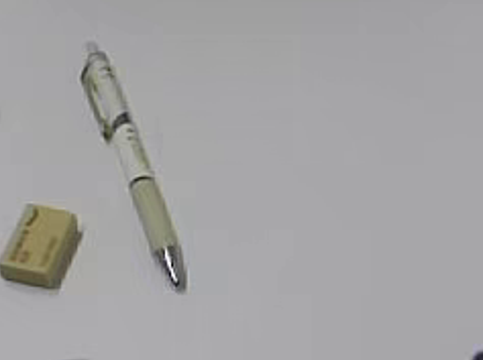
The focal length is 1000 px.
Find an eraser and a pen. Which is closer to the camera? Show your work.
Eraser: pixel (41, 247), depth ≈ 40.0 cm
Pen: pixel (100, 84), depth ≈ 46.1 cm
Comparison: 40.0 < 46.1
Closer to the camera: eraser
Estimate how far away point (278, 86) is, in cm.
47.8
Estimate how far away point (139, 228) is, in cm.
42.2
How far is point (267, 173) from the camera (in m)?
0.444
